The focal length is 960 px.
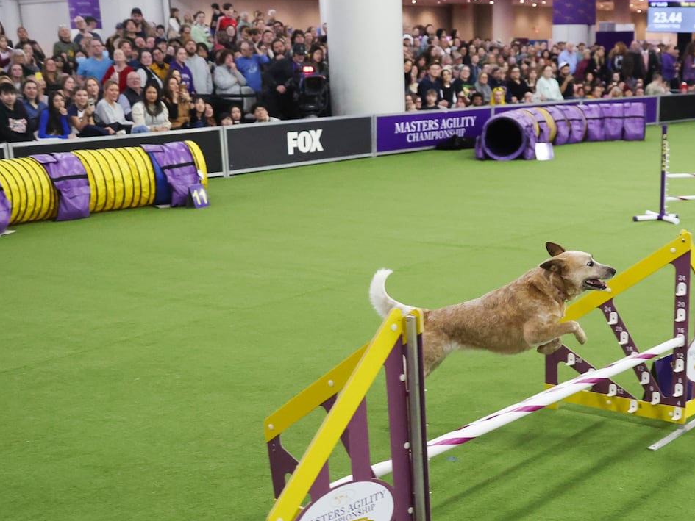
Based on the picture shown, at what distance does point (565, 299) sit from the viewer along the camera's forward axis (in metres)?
4.53

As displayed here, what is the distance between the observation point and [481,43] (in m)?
24.7

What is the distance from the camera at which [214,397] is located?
549 cm

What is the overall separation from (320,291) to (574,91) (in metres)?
17.0

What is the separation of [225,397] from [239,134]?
33.5 feet

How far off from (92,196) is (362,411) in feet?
31.3

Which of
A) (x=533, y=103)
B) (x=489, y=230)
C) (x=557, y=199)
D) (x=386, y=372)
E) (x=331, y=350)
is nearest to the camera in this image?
(x=386, y=372)

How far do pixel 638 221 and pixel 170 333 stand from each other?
5.90 m

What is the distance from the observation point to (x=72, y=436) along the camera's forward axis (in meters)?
5.00

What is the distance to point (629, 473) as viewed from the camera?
436cm

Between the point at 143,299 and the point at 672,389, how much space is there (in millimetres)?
4463

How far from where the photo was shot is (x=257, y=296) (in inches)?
307

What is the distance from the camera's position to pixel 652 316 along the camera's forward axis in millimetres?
6829

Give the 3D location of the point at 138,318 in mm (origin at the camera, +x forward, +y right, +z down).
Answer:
(7260, -1571, 439)

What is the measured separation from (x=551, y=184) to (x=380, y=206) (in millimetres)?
2981

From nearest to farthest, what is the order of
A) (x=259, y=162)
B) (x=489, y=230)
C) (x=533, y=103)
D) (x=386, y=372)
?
(x=386, y=372), (x=489, y=230), (x=259, y=162), (x=533, y=103)

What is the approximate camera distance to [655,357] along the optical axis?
4.81m

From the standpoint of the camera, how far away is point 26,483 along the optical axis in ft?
14.6

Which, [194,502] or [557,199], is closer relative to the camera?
[194,502]

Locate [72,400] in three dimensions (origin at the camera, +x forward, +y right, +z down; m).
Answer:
(5.55, -1.58, 0.81)

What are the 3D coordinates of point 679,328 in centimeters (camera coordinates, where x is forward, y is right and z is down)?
(479, 168, 34)

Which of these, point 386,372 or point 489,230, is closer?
point 386,372
